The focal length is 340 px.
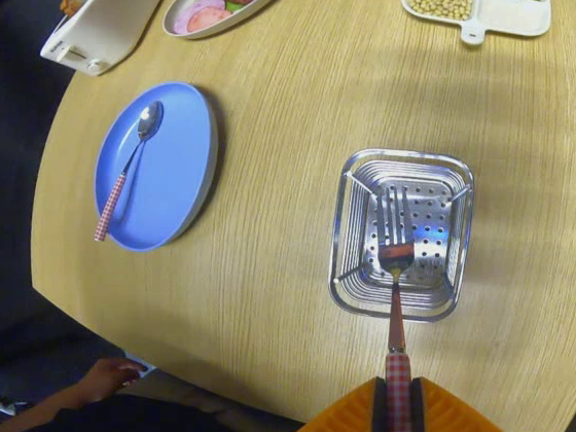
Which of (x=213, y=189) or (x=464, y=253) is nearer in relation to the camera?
(x=464, y=253)

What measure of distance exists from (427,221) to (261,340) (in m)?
0.201

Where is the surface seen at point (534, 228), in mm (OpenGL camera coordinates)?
(183, -8, -205)

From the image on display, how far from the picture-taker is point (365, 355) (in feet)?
0.850

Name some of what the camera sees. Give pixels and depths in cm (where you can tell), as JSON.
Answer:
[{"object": "spoon", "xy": [127, 167], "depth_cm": 37.7}, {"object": "white toaster", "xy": [102, 20]}, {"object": "fork", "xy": [397, 317]}, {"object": "perforated metal cutlery holder", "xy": [361, 172], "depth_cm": 26.5}, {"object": "blue plate", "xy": [175, 172], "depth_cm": 34.9}]

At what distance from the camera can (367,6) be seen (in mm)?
289

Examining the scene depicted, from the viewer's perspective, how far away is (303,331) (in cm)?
28.7

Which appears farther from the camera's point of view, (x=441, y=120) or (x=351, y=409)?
(x=441, y=120)

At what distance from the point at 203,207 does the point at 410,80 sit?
9.45 inches

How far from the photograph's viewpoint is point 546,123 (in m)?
0.206

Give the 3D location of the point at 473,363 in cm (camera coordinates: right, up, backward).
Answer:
(14.2, -13.8, -21.6)

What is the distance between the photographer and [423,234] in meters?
0.242

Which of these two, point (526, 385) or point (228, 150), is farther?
point (228, 150)

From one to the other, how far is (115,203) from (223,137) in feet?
0.504

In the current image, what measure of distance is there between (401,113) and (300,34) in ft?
0.535

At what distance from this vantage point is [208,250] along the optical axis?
0.338m

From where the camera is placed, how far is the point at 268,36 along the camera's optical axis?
0.333m

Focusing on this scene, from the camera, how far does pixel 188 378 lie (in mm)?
357
